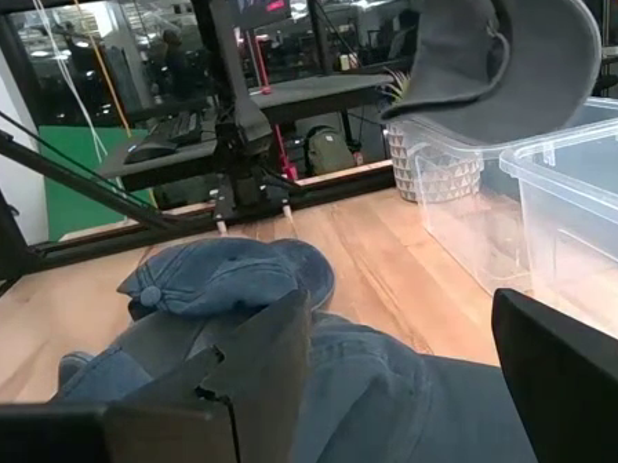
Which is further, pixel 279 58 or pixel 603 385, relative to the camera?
pixel 279 58

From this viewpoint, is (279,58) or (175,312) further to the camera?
(279,58)

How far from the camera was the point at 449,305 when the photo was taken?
41.0 cm

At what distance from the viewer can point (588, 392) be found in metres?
0.064

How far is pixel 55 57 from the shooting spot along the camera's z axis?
3.824 metres

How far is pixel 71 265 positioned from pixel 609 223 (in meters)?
0.795

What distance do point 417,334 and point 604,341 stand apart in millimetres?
321

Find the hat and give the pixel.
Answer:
(504, 57)

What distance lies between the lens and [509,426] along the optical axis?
0.767 feet

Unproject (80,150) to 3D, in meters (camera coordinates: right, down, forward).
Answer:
(-1.737, -0.622, 3.680)

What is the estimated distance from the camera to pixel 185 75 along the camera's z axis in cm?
386.8

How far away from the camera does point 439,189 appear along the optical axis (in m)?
0.486

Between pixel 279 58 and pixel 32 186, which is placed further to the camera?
pixel 32 186

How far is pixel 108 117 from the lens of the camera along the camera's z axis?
401.5 cm

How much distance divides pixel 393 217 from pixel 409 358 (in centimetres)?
40.6

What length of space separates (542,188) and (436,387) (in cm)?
13.6

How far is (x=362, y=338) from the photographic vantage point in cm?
25.6

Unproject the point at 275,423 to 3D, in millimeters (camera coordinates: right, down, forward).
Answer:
(-6, 33, 79)
